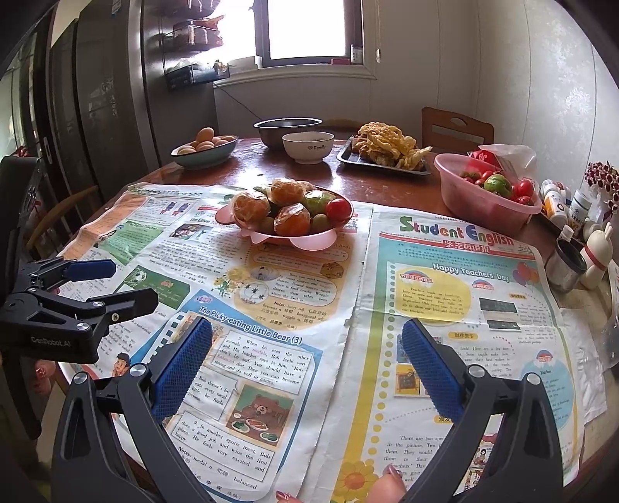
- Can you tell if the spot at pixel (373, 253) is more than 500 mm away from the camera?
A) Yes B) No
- B
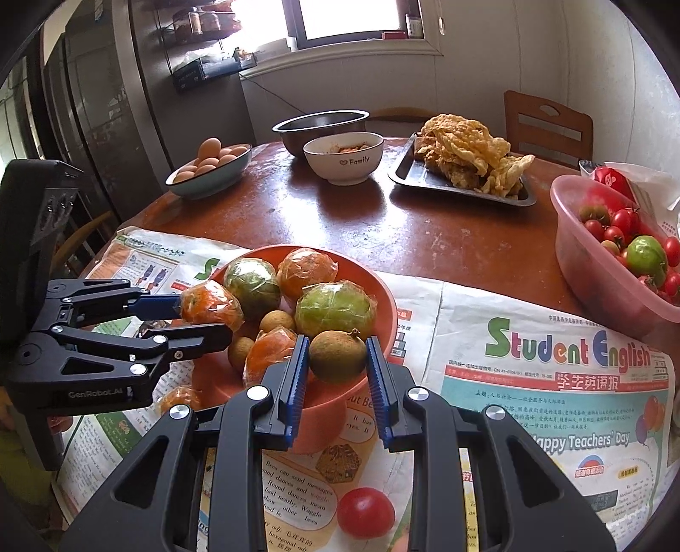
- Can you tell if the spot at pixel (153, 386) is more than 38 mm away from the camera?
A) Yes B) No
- A
